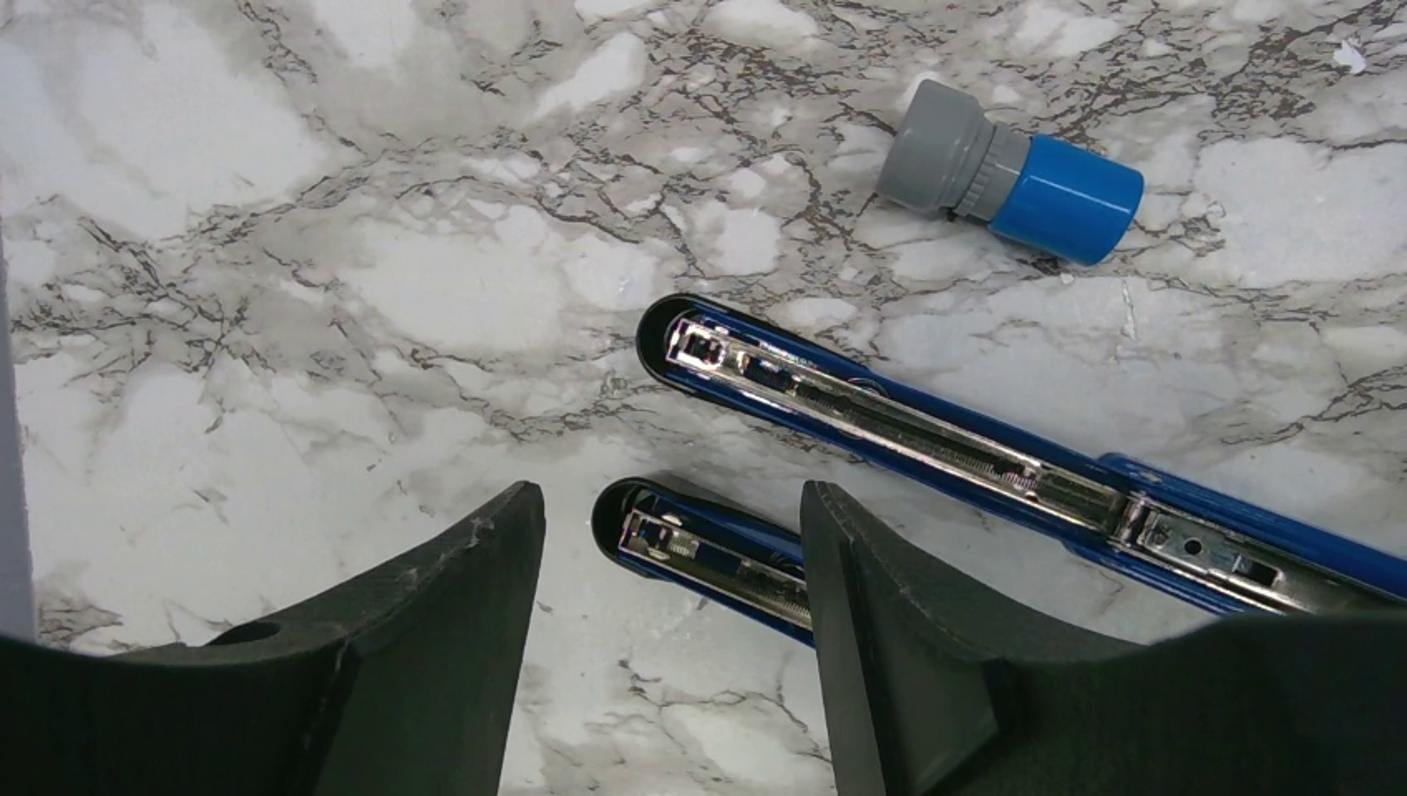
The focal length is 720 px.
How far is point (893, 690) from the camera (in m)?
0.082
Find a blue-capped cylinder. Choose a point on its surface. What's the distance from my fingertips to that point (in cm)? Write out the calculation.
Where the fingertips would meet: pixel (675, 497), depth ≈ 14.9 cm
Blue-capped cylinder: pixel (1052, 198), depth ≈ 18.6 cm
Forward = object depth − fingertip depth = 18.6 − 14.9 = 3.7 cm
Right of the fingertips ≈ 9.6 cm
Down from the fingertips ≈ -7.3 cm
Total distance = √(forward² + right² + down²) = √(3.7² + 9.6² + (-7.3)²) = 12.6 cm
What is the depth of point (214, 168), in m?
0.259
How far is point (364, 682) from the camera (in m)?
0.069
